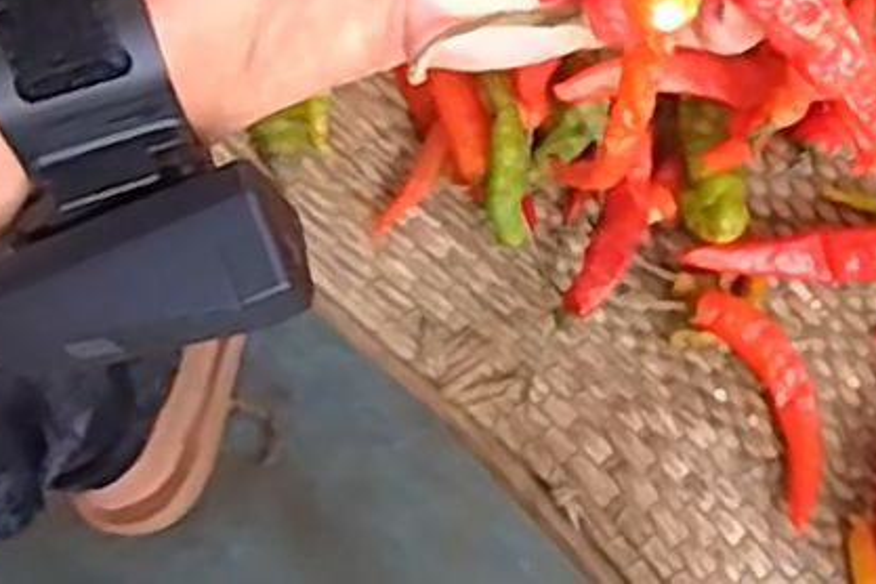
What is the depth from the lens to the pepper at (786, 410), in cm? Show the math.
Opposite edges: (703, 289), (813, 510)
Actual size across the view ≈ 7.9 cm
Size in the image = √((813 - 703)² + (510 - 289)²) = 247 px
Focal length ≈ 1320 px
Depth = focal length · actual size / size in the image = 1320 · 7.9 / 247 = 42.2 cm
